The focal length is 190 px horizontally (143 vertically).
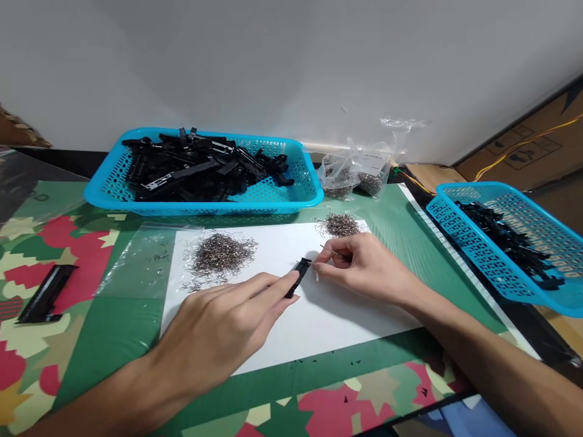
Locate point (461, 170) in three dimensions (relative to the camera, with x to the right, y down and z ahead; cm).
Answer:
(45.7, -17.0, 50.3)

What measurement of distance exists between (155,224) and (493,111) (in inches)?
27.66

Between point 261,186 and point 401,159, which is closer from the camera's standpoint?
point 261,186

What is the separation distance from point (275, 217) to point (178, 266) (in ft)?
0.509

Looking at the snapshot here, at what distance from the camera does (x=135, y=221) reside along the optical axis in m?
0.268

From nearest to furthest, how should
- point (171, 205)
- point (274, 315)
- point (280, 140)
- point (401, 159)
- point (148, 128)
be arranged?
point (274, 315), point (171, 205), point (148, 128), point (280, 140), point (401, 159)

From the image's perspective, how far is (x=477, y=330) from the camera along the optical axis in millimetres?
178

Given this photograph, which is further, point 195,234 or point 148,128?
point 148,128

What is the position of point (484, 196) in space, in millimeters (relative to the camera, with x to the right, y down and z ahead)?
(425, -63, 410)

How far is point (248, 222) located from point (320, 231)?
0.373ft

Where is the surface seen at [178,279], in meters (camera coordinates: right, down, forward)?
(-0.130, 0.094, 0.232)

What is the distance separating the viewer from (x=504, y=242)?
30.5cm

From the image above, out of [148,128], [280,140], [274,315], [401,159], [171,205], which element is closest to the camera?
[274,315]

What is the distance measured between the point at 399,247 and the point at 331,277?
0.178 metres

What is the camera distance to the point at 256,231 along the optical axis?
29.1 cm

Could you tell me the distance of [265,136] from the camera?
0.357 meters

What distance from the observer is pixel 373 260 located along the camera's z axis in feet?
0.671

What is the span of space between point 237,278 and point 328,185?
0.252 m

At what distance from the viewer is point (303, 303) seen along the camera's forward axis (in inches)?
9.45

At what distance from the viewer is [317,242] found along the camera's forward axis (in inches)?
11.71

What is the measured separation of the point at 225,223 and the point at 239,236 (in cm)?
3.6

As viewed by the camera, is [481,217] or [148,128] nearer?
[148,128]

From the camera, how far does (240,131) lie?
343mm
